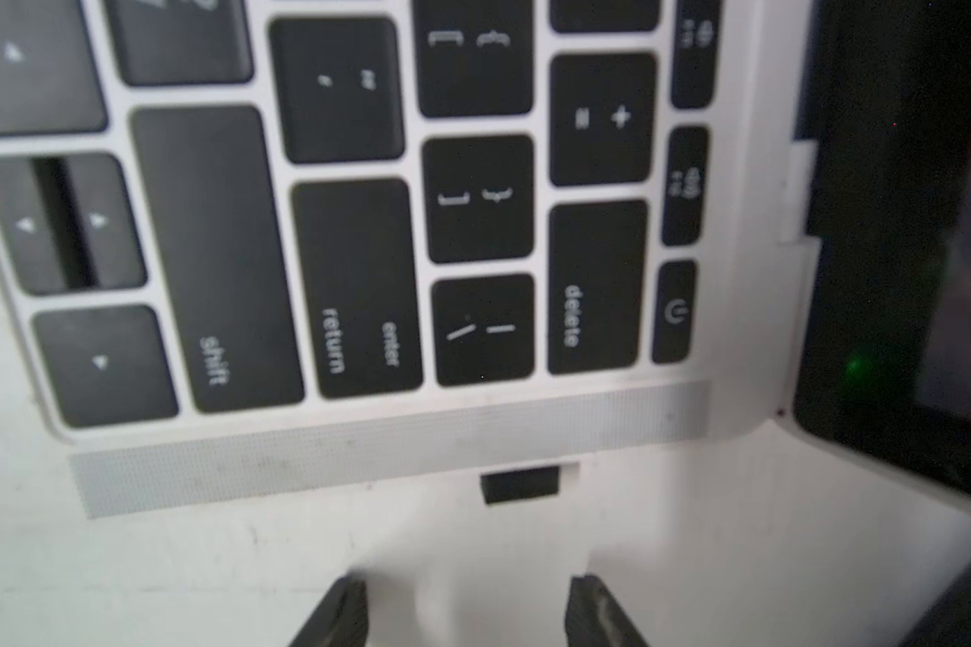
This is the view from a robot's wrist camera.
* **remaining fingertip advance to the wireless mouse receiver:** 0.6 centimeters.
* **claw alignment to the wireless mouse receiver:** 1.0 centimeters to the right, 2.4 centimeters up.
